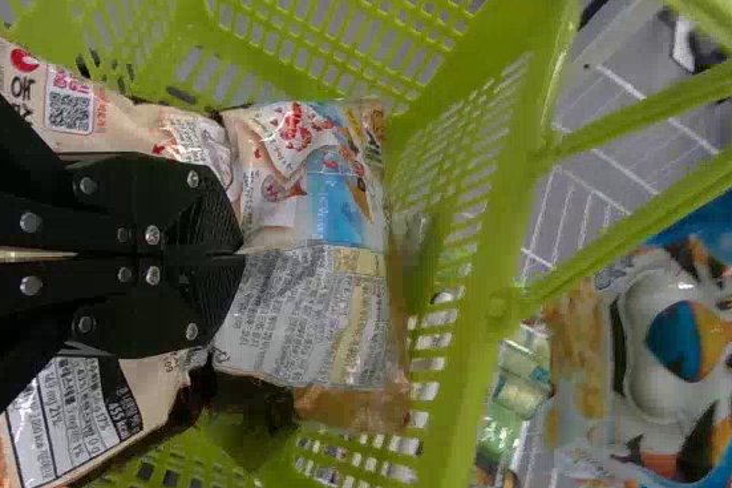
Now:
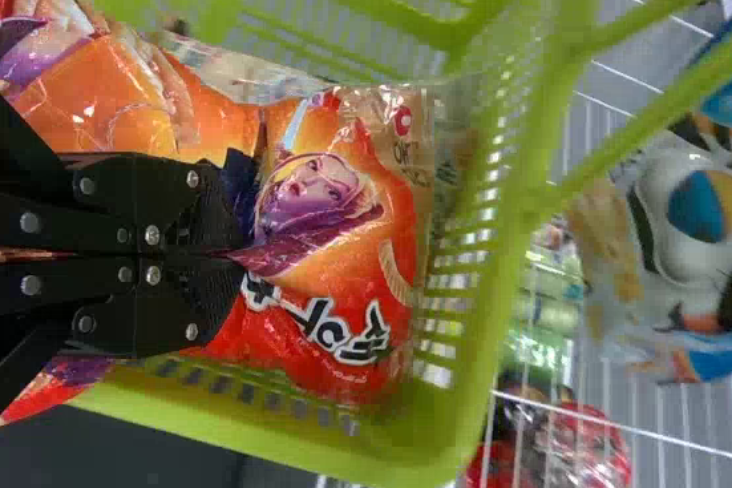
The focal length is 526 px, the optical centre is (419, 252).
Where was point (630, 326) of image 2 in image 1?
[586, 444]
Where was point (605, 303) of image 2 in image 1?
[565, 413]
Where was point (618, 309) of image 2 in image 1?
[578, 423]
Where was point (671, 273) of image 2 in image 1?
[638, 401]
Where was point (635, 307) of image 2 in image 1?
[595, 426]
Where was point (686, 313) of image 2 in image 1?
[646, 447]
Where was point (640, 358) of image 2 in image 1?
[592, 475]
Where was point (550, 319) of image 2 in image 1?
[511, 396]
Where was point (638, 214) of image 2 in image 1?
[616, 329]
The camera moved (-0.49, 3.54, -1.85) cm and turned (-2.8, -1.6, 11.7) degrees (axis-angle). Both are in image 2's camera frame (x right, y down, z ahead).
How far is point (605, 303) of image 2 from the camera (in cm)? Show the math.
In image 1: (565, 413)
Lens distortion: small
With the camera's turn undone = (565, 413) rotated by (2.8, 1.6, -11.7) degrees = (606, 353)
Shift in y = 353 − 303 = 50 px
Pixels from centre = 353 − 252 = 101 px
Depth = (focal length × move down − pixels from centre × move ahead) / shift = (526 × 3.54 − 101 × (-1.85)) / 50 = (1862.04 − (-186.85)) / 50 = 2048.89 / 50 = 41.0 cm
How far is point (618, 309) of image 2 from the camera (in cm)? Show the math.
In image 1: (578, 423)
Lens distortion: small
With the camera's turn undone = (578, 423) rotated by (2.8, 1.6, -11.7) degrees = (621, 360)
Shift in y = 360 − 309 = 51 px
Pixels from centre = 360 − 252 = 108 px
Depth = (focal length × move down − pixels from centre × move ahead) / shift = (526 × 3.54 − 108 × (-1.85)) / 51 = (1862.04 − (-199.8)) / 51 = 2061.84 / 51 = 40.4 cm
